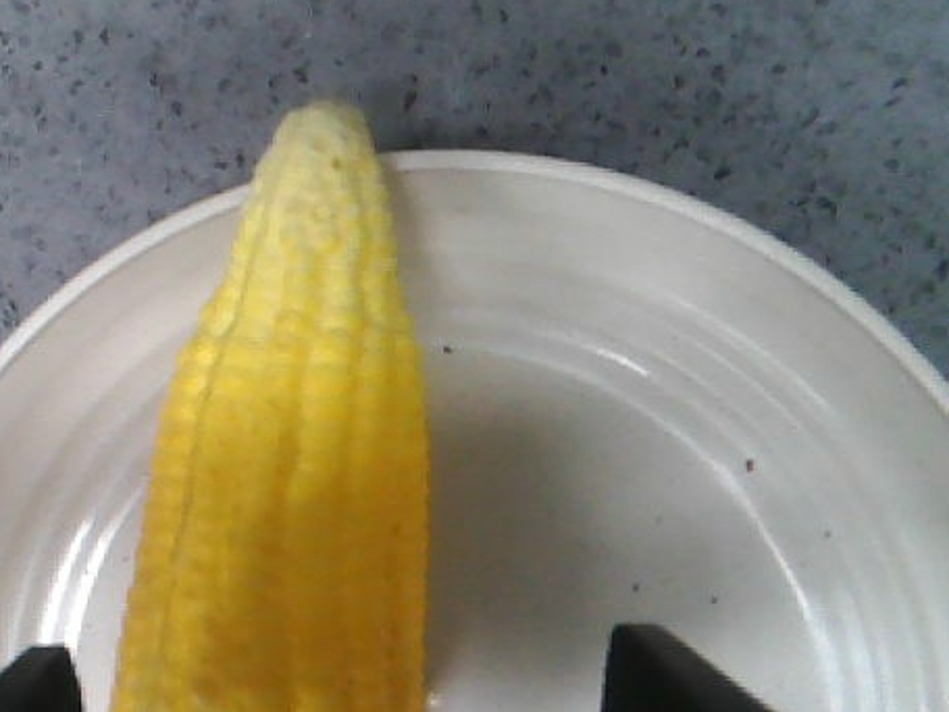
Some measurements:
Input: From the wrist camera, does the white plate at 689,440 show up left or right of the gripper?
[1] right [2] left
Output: [1] right
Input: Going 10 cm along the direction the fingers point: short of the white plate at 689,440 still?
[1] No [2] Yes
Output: [1] No
